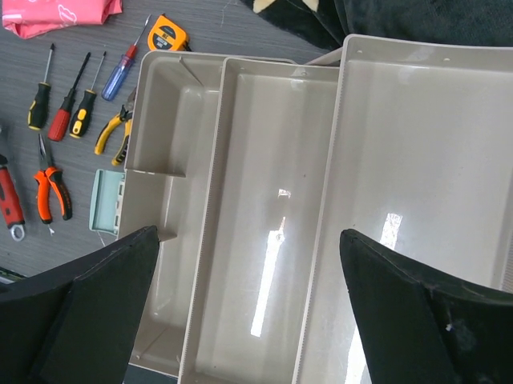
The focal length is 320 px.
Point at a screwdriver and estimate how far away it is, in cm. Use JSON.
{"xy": [120, 72], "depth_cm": 52.9}
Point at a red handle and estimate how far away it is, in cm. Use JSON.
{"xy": [59, 124], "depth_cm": 54.7}
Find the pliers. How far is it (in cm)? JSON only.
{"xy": [125, 115], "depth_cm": 53.0}
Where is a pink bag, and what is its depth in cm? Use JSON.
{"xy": [29, 18], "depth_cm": 53.8}
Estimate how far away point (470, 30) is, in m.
0.292
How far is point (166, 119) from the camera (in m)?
0.487
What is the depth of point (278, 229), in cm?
36.5
